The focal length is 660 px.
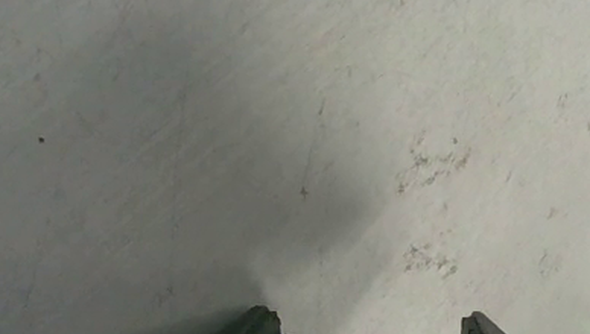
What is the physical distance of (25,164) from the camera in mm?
106

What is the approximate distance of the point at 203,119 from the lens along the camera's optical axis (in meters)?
0.123

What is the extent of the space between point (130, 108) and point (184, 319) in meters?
0.047

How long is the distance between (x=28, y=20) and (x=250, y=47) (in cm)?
3.8

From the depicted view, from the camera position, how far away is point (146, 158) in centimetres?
11.9

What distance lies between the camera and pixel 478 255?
205 millimetres

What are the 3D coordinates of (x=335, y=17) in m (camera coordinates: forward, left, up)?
(0.134, -0.008, 0.029)

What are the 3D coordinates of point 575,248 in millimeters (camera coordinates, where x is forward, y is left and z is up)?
(256, -115, -33)

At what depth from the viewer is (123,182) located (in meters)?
0.118

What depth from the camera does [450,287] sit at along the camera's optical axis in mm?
203

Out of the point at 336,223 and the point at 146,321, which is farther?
the point at 336,223

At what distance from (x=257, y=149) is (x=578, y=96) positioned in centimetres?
12.7

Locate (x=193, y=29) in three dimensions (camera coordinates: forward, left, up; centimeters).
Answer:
(11.6, 1.6, 2.2)

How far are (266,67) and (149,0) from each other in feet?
0.085

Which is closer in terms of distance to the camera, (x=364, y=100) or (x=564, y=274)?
(x=364, y=100)

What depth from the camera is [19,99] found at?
10.3 centimetres

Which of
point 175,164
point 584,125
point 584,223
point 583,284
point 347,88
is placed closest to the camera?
point 175,164

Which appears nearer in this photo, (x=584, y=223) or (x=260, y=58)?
(x=260, y=58)

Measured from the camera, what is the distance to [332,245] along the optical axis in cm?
15.8

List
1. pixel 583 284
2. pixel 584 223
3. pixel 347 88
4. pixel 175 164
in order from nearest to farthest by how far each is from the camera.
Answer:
pixel 175 164 < pixel 347 88 < pixel 584 223 < pixel 583 284

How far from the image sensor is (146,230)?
0.407 feet

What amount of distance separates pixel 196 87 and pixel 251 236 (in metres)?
0.036
